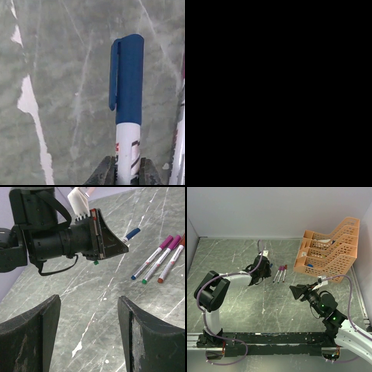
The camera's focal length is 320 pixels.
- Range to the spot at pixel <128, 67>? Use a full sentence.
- The distance from the camera to the spot at pixel <128, 67> is 135 millimeters.
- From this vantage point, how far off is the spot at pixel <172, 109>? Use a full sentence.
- The spot at pixel <172, 109> has a depth from the camera of 199 millimeters.
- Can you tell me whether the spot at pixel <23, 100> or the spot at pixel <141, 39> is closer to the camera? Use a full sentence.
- For the spot at pixel <23, 100> versus the spot at pixel <141, 39>, closer to the camera is the spot at pixel <141, 39>.
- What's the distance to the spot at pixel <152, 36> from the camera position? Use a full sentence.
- Judging by eye, the spot at pixel <152, 36> is 205 millimeters from the camera.
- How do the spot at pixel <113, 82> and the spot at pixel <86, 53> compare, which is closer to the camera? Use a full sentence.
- From the camera's viewpoint, the closer of the spot at pixel <113, 82> and the spot at pixel <86, 53> is the spot at pixel <113, 82>.
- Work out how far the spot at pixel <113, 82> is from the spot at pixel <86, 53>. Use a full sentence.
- From the spot at pixel <113, 82> to the spot at pixel <86, 53> it is 66 millimeters.
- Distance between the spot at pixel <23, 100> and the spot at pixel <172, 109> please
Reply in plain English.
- Straight-line distance, the spot at pixel <23, 100> to the spot at pixel <172, 109>: 90 millimeters.
